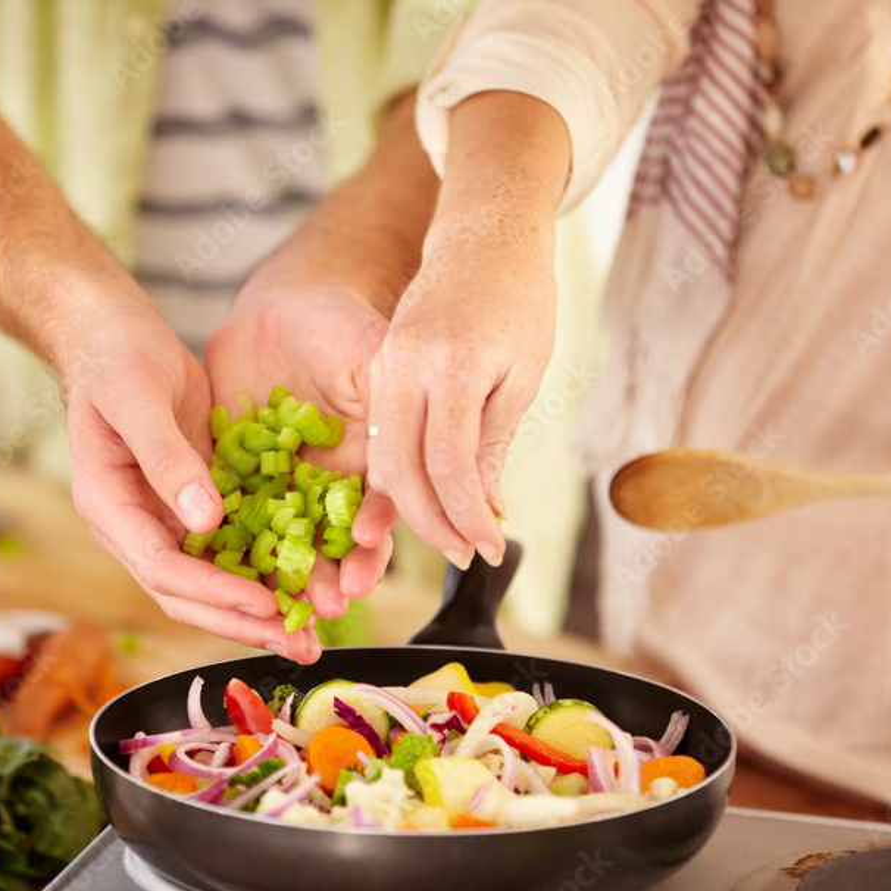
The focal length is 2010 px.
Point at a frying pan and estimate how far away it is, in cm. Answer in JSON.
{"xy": [413, 856], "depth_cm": 68.9}
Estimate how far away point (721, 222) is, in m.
1.12
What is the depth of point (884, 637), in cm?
113.7
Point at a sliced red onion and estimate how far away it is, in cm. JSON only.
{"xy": [174, 738], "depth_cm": 80.1}
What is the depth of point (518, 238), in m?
0.84
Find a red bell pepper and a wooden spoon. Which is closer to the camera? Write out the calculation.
Red bell pepper: pixel (519, 738), depth ≈ 79.3 cm
Wooden spoon: pixel (747, 487), depth ≈ 93.9 cm
Comparison: 79.3 < 93.9
Answer: red bell pepper
